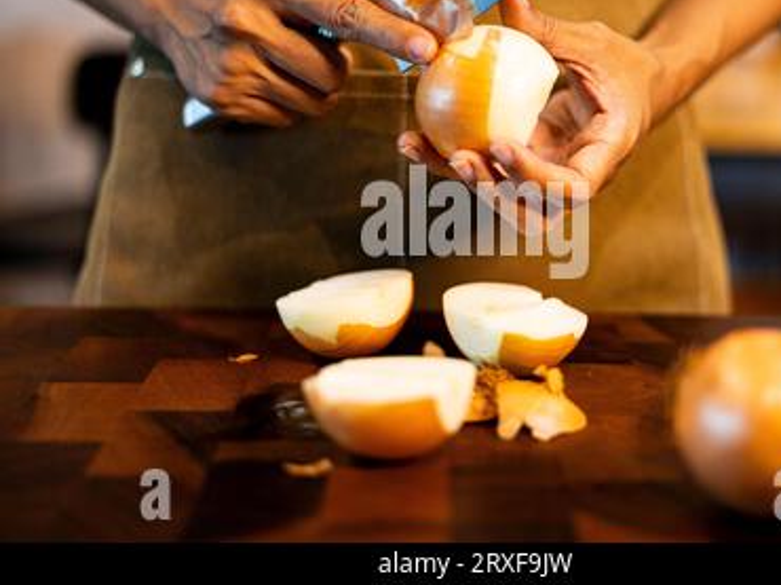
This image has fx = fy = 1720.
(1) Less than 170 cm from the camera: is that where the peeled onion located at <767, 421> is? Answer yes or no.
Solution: yes
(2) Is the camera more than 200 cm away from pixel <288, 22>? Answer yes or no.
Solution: no
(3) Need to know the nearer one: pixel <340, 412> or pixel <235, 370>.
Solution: pixel <340, 412>
